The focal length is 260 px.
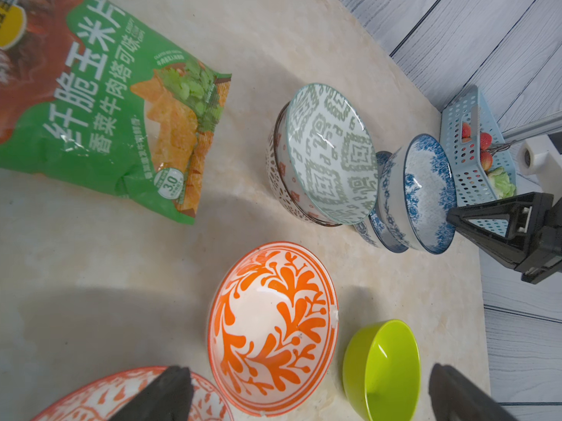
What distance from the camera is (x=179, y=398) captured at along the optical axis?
0.084 metres

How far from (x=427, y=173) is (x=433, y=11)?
330mm

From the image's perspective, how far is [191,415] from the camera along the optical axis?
164 millimetres

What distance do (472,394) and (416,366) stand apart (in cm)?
27.5

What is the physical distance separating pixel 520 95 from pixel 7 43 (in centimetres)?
83.3

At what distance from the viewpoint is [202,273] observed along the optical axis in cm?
21.2

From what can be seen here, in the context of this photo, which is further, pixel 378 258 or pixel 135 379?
pixel 378 258

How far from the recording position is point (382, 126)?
42.7cm

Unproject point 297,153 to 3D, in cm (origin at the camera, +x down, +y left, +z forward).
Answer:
(-5.2, -1.8, 25.5)

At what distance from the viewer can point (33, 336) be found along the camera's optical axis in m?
0.152

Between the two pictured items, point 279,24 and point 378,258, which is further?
point 378,258

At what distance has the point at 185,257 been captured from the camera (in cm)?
20.6

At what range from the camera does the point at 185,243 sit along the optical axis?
208mm

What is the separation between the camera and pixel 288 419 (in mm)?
235

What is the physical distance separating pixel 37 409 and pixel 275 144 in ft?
0.685

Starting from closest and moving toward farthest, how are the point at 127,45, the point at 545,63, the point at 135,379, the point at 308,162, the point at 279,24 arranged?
1. the point at 135,379
2. the point at 127,45
3. the point at 308,162
4. the point at 279,24
5. the point at 545,63

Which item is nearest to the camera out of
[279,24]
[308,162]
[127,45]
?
[127,45]

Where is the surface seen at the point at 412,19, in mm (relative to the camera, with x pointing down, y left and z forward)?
(-307, -227, 439)

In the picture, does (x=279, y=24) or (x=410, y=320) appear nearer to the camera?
(x=279, y=24)

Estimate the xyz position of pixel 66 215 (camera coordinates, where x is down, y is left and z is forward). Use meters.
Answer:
(0.004, 0.133, 0.170)

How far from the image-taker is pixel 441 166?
26.8 cm

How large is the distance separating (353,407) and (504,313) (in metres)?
0.574

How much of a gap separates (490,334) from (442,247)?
546 mm
